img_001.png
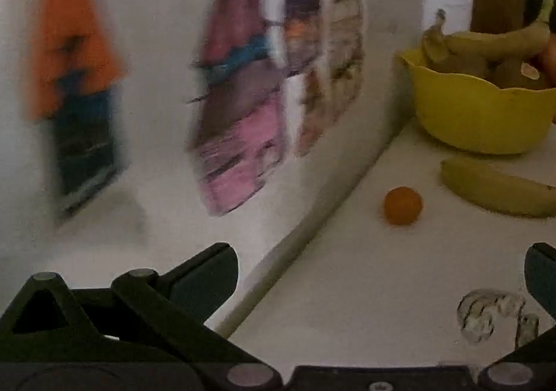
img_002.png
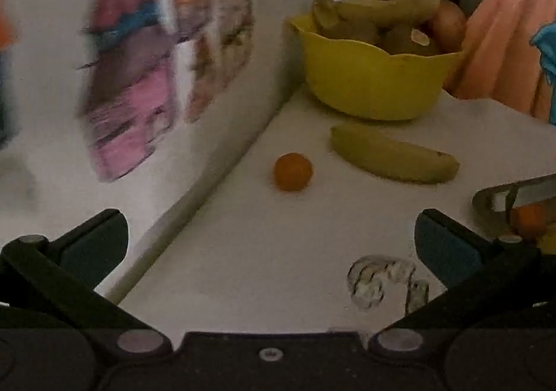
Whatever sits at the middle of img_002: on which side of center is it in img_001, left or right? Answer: right
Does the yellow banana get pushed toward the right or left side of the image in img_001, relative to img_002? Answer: right
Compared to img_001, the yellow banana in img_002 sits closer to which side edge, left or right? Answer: left
